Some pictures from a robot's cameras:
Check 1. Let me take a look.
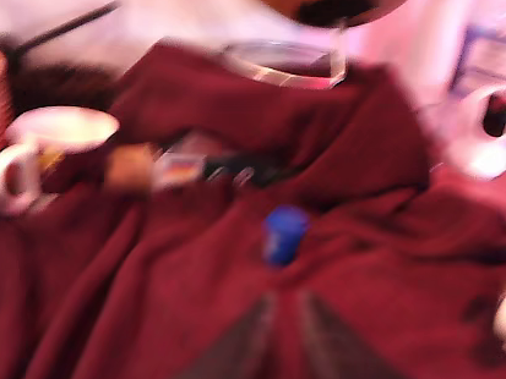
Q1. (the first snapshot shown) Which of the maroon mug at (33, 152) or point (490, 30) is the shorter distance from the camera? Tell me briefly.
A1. Looks like the maroon mug at (33, 152).

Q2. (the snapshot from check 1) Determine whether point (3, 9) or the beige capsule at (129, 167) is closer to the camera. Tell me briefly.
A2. The beige capsule at (129, 167) is nearer the lens.

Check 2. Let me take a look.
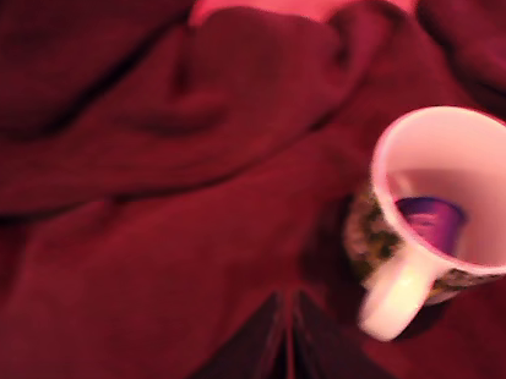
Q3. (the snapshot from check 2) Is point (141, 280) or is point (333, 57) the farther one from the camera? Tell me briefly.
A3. point (333, 57)

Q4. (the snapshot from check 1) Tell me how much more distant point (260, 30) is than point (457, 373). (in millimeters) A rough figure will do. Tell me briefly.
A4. My estimate is 362mm.

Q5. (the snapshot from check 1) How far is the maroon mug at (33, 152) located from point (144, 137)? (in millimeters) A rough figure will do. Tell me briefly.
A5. Around 103mm, point to point.

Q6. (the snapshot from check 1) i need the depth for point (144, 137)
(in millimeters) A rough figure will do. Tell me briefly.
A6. Depth: 517mm.

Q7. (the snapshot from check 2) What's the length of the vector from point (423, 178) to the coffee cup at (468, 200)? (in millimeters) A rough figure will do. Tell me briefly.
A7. Straight line: 26mm.

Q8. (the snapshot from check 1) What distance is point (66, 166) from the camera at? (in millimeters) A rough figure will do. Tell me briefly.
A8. Roughly 458mm from the viewpoint.

